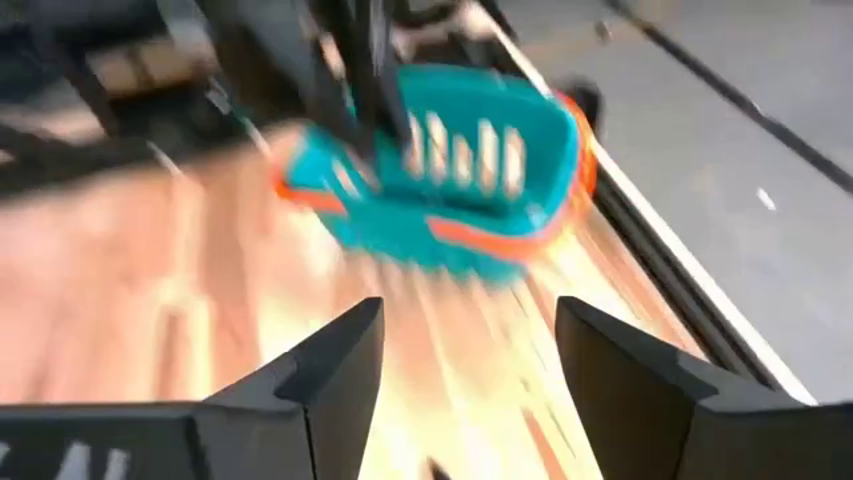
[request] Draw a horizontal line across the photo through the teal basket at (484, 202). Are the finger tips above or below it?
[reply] Below.
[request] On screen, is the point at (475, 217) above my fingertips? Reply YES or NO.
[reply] YES.
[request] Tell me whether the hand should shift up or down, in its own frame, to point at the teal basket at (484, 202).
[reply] Down.
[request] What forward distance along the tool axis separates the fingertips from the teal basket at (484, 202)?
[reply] Approximately 293 millimeters.
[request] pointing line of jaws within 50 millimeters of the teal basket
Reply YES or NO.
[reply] NO.
